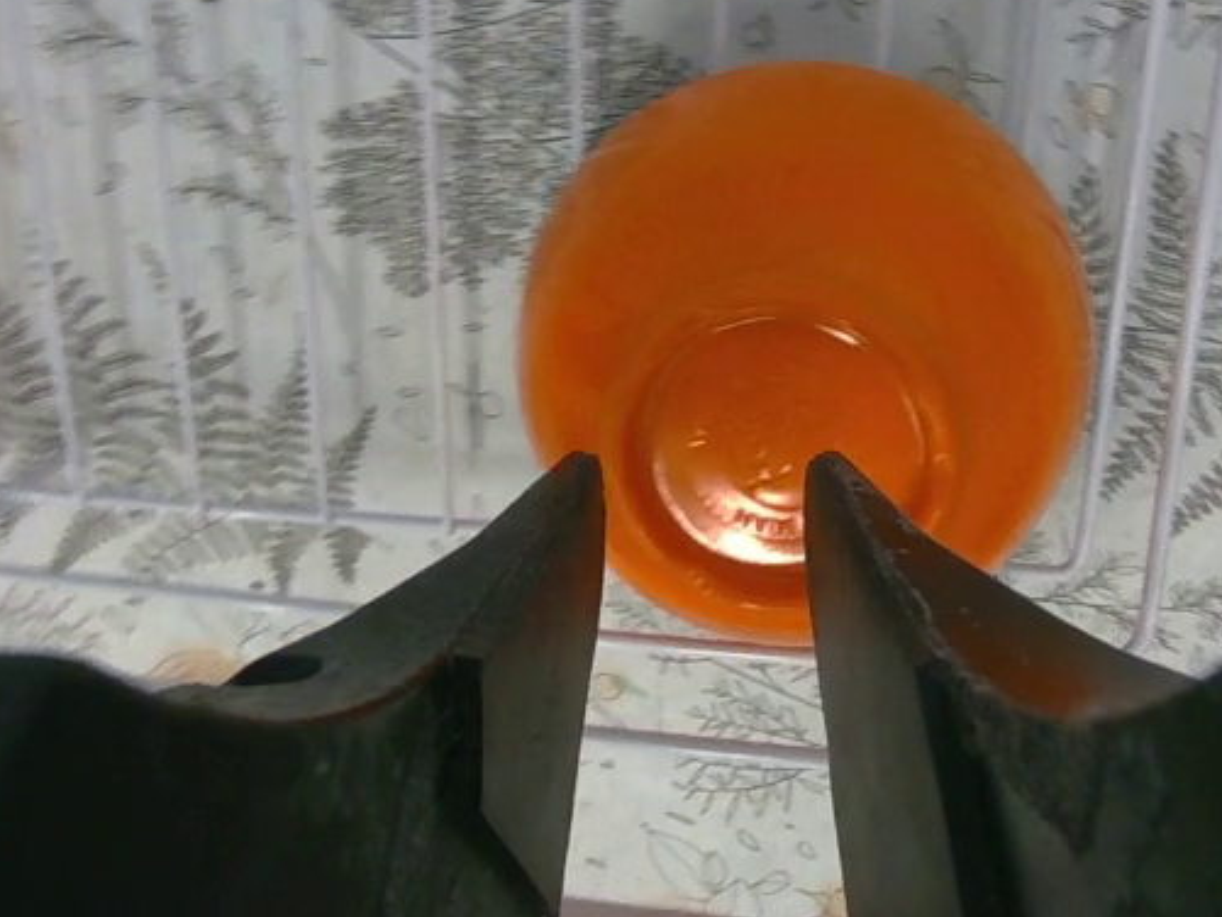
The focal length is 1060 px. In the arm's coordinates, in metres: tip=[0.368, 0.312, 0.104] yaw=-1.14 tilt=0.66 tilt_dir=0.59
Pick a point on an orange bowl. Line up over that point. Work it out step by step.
Orange bowl: at (808, 284)
Spot straight below the gripper: (715, 441)
Offset right in the image: about 0.015 m
Offset up in the image: about 0.025 m
Image right, in the arm's axes = (cos(yaw), sin(yaw)) = (cos(-1.14), sin(-1.14)) = (0.418, -0.909)
Image up, in the arm's axes = (-sin(yaw), cos(yaw)) = (0.909, 0.418)
Move = offset right * image right + offset up * image up = 0.015 * (0.418, -0.909) + 0.025 * (0.909, 0.418) = (0.029, -0.003) m
Goal = tip + move = (0.368, 0.312) + (0.029, -0.003) = (0.397, 0.309) m
Length of the move = sqrt(0.029^2 + (-0.003)^2) = 0.029 m
Already lined up (within 0.02 m)? 0.029 >= 0.02, so no
